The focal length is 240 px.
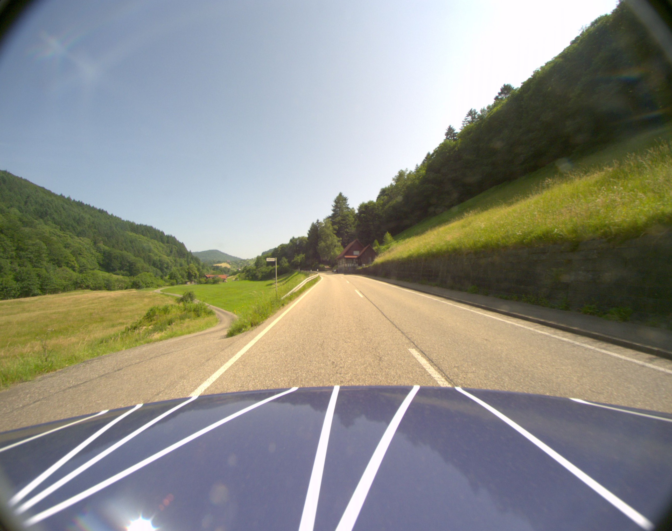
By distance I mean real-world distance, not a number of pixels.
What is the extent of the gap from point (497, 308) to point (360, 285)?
13.2 m

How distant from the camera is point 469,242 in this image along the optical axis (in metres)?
12.8

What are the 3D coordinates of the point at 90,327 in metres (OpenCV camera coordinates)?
(-42.89, 10.31, 40.98)

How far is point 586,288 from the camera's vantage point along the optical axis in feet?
21.0

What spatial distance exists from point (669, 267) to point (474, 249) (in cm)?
714

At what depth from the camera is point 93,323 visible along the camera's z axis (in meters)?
43.7

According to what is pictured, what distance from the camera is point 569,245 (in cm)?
711

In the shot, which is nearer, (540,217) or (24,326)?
(540,217)

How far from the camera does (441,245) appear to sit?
1640 centimetres

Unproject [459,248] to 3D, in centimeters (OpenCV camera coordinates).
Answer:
(692, -113, 1337)

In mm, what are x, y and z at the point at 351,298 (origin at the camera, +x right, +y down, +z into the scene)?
(746, 1609, 12589)

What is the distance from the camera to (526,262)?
336 inches

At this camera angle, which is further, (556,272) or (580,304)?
(556,272)

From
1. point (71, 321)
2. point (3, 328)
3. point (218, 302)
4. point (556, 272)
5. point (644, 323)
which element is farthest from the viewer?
point (218, 302)

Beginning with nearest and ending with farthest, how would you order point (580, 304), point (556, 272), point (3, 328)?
1. point (580, 304)
2. point (556, 272)
3. point (3, 328)

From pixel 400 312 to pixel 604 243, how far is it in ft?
18.7

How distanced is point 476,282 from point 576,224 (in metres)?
4.53

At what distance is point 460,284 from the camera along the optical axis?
12.7 m

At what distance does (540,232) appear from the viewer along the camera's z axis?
27.2ft

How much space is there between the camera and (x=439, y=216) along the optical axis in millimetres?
66027

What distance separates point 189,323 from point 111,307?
48.2 m

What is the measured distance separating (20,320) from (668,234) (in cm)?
7346

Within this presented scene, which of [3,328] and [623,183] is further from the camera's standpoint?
[3,328]
